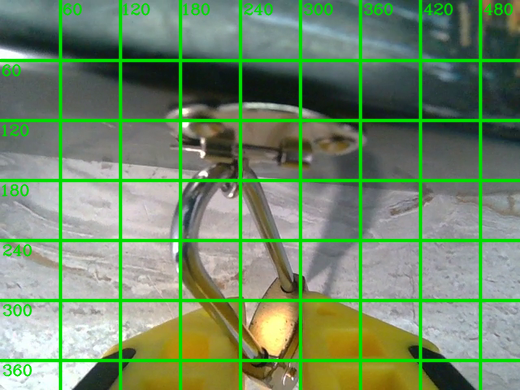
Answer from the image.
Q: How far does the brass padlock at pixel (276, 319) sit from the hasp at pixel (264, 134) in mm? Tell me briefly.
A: 59 millimetres or so.
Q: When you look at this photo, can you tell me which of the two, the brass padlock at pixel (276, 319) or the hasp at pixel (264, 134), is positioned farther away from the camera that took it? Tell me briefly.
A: The brass padlock.
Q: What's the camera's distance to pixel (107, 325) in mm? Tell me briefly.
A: Maybe 102 millimetres.
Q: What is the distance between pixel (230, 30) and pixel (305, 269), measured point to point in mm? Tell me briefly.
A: Looks like 98 millimetres.
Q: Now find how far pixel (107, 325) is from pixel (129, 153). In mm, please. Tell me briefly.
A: About 58 millimetres, straight-line.
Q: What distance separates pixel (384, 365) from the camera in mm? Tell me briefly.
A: It's roughly 57 millimetres from the lens.
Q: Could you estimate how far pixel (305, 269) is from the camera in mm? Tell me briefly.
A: Roughly 119 millimetres.
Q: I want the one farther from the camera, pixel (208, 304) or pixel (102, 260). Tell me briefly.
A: It would be pixel (102, 260).
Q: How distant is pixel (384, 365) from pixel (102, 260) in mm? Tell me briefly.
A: Approximately 87 millimetres.
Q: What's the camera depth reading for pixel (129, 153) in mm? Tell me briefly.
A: It's roughly 83 millimetres from the lens.
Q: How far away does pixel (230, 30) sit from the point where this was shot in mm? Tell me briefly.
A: About 34 millimetres.
